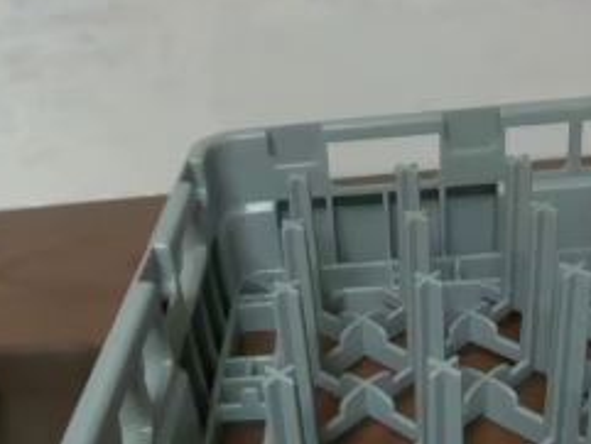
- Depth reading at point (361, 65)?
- 58.9 cm
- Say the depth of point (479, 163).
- 43.9 cm
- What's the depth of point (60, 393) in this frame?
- 40.7 cm
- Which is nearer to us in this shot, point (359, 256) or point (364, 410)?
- point (364, 410)
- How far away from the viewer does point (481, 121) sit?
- 43.5 cm
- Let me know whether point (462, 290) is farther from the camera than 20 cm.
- yes
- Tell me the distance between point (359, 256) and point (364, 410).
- 11.5 cm
